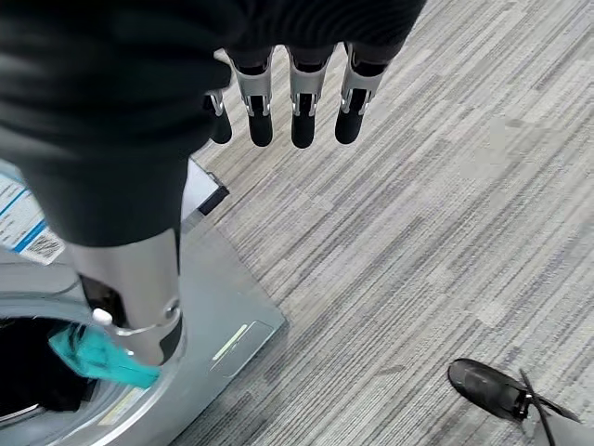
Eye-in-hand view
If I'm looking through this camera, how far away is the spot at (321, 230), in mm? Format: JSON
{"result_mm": 812}
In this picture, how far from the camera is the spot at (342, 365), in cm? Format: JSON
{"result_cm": 62.3}
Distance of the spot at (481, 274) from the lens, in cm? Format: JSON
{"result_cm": 59.6}
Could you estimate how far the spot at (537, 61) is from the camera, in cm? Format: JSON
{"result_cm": 78.5}
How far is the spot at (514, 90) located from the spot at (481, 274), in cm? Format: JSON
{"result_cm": 53.8}
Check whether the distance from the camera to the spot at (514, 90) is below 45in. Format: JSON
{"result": true}
